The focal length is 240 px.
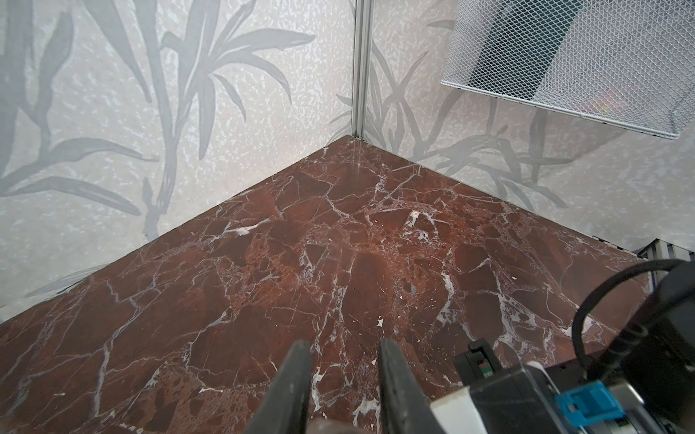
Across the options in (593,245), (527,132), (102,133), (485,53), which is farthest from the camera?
(527,132)

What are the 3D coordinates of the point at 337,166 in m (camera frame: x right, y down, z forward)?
(-0.024, -0.120, 0.637)

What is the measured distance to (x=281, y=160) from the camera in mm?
631

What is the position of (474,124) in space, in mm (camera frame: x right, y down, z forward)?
(311, -208, 594)

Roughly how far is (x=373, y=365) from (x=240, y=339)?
18.0 cm

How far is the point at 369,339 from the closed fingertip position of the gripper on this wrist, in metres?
0.264

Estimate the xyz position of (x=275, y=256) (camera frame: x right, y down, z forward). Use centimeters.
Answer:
(-12.5, 6.7, 42.8)

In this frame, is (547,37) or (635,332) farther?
(547,37)

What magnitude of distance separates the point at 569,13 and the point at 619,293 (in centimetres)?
41.8

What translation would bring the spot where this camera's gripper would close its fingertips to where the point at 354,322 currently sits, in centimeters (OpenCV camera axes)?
(1.2, 9.3, 25.5)

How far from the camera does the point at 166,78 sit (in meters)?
0.388

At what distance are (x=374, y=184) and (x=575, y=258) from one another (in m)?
0.403

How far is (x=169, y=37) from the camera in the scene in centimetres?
37.0

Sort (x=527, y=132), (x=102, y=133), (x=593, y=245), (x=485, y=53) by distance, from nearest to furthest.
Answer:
(x=102, y=133)
(x=485, y=53)
(x=593, y=245)
(x=527, y=132)

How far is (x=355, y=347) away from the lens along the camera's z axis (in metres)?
0.327

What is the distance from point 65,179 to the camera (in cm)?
34.4

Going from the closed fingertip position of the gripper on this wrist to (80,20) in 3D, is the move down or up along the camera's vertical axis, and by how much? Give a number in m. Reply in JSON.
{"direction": "up", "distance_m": 0.276}

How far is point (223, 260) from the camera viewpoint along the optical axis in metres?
0.418

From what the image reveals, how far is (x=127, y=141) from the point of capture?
38.1 centimetres

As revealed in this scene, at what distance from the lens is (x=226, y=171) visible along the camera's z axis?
0.528m

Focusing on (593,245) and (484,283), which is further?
(593,245)

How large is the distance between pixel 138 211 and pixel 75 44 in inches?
9.15

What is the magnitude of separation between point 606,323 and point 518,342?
0.149 m

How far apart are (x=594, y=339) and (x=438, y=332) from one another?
22.1 centimetres

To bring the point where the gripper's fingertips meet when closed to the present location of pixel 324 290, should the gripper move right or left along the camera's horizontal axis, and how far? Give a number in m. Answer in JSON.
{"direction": "left", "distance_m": 0.035}

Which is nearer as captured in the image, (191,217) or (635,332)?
(635,332)

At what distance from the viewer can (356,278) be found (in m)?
0.402
